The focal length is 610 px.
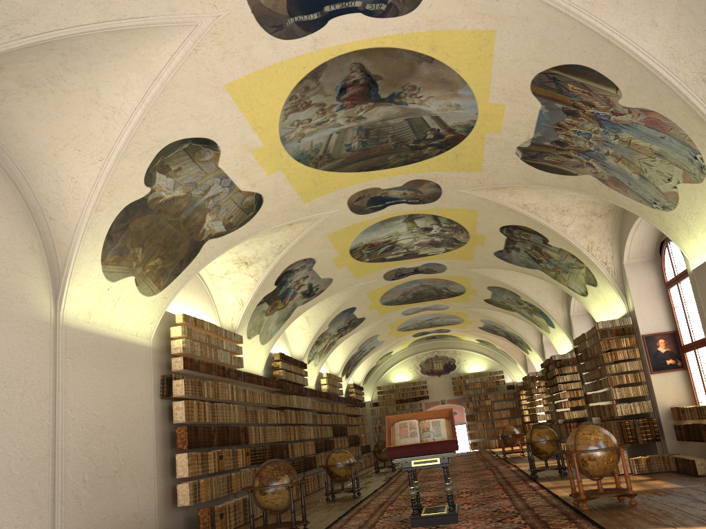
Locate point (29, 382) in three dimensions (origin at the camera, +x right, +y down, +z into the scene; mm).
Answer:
(-4914, 1613, 9300)

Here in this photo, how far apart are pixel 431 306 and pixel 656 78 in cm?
2203

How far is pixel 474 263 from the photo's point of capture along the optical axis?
21924 mm

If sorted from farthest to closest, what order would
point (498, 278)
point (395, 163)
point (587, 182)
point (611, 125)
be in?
point (498, 278)
point (395, 163)
point (587, 182)
point (611, 125)

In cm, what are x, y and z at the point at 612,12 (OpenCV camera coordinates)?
(349, -356, 821)

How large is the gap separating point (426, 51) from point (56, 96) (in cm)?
557

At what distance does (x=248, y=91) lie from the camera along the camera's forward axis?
996 cm

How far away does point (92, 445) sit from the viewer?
10464mm

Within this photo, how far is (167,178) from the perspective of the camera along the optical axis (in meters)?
10.8

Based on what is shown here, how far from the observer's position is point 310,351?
1015 inches

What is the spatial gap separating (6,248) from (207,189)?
383 centimetres

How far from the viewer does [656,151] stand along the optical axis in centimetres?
1031

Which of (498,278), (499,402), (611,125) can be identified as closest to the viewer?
(611,125)

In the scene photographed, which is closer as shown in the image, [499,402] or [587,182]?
[587,182]

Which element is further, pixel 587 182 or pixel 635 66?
pixel 587 182

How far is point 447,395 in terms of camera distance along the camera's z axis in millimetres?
41065

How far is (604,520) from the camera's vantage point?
30.5ft

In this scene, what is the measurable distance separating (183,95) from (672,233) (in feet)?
30.6

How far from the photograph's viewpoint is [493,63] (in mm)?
9863

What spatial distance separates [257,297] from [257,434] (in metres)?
3.92

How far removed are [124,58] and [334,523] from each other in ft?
30.9

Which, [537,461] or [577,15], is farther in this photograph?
[537,461]

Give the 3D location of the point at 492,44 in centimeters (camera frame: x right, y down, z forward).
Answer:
(214, -357, 938)
